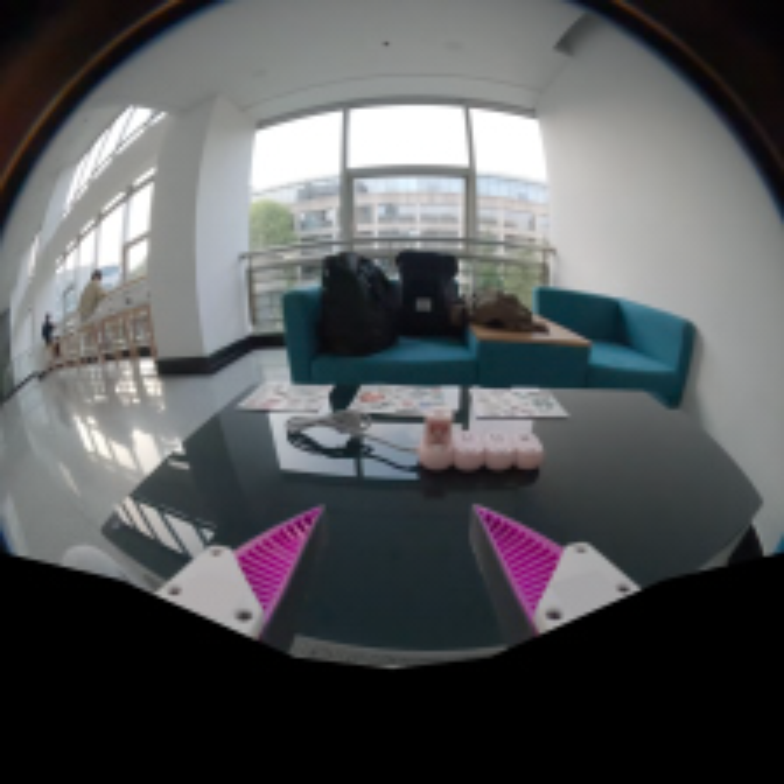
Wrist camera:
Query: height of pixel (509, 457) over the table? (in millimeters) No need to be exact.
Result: ~25 mm
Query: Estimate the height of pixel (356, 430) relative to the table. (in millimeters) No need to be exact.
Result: ~20 mm
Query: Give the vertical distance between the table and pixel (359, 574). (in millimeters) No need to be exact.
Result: ~0 mm
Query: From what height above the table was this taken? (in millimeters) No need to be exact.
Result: ~281 mm
